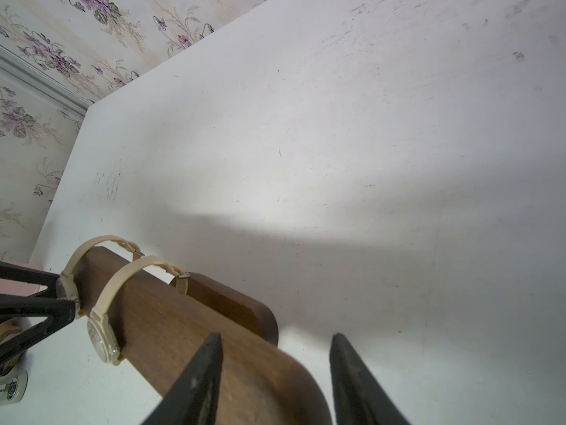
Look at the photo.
i need the depth for the surface at x=437, y=276
[A] 12.0 inches
[B] 3.2 inches
[C] 1.6 inches
[D] 6.2 inches
D
i need the depth for the surface at x=173, y=48
[A] 33.9 inches
[B] 18.5 inches
[C] 62.3 inches
B
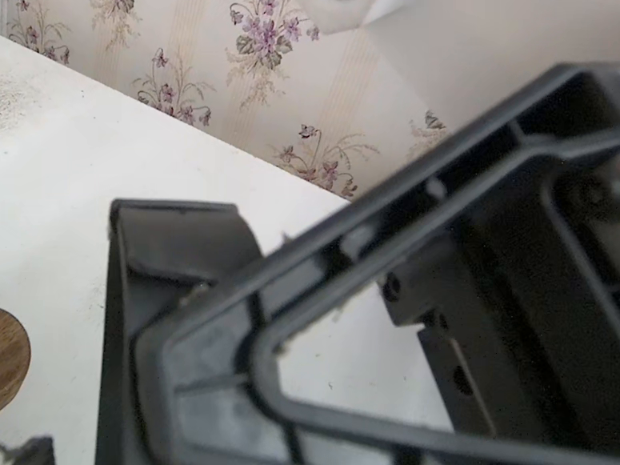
i need the depth for the surface at x=76, y=90
[A] 8.1 inches
[B] 23.7 inches
[C] 13.9 inches
[D] 40.4 inches
B
i need the depth for the surface at x=516, y=102
[A] 7.0 inches
[B] 3.6 inches
B
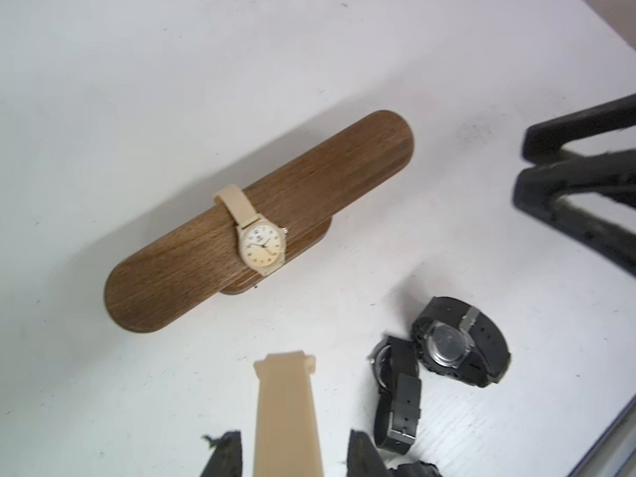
i need the depth for the surface at x=591, y=378
[A] 13.5 inches
[B] 6.1 inches
A
i need the depth for the surface at x=367, y=469
[A] 1.6 inches
[B] 0.8 inches
[C] 0.4 inches
[D] 3.0 inches
D
